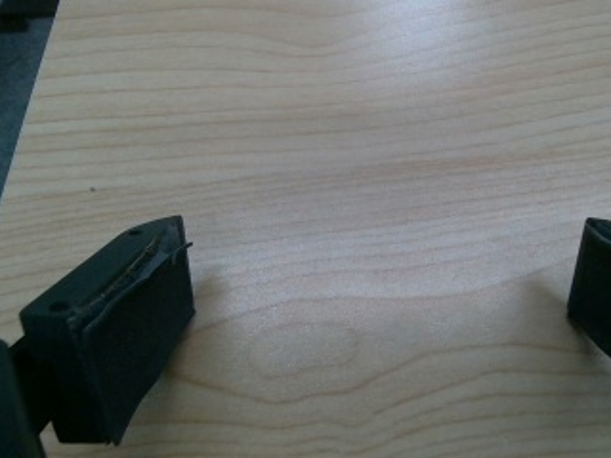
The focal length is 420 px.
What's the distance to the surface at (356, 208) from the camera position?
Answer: 11.0 centimetres.
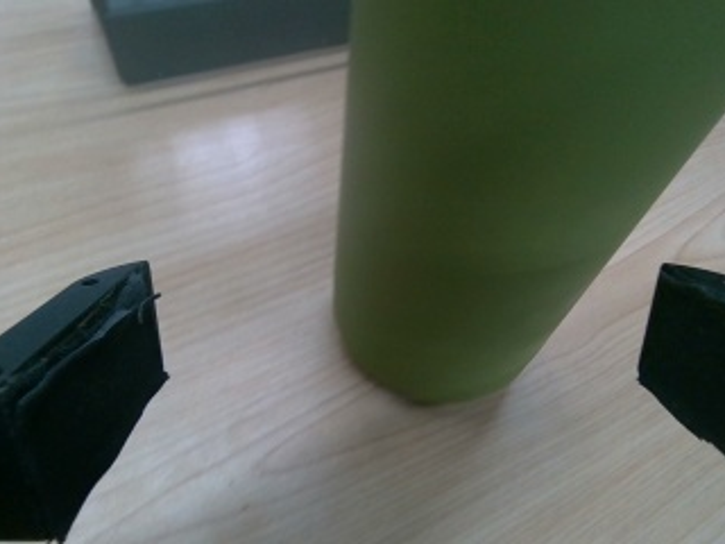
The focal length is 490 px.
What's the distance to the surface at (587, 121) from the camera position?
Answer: 7.8 centimetres.
